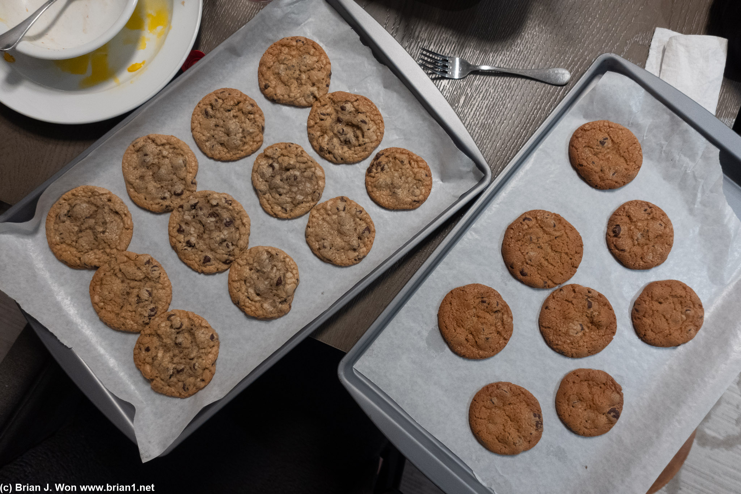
The stainless steel fork seen at x=466, y=69 and the white paper napkin seen at x=689, y=64 are 10.2 in apart.
The straight-line distance between the fork handle seen at x=531, y=73 and the chocolate chip cookie seen at x=88, y=227 is 21.5 in.
From the lens, the fork handle seen at x=531, y=73 is about 22.4 in away.
The camera depth at the stainless steel fork is 22.4 in.
From the viewpoint of this photo, the chocolate chip cookie seen at x=88, y=227 is 21.5 in away.
In camera coordinates, the white paper napkin has a depth of 22.0 in.
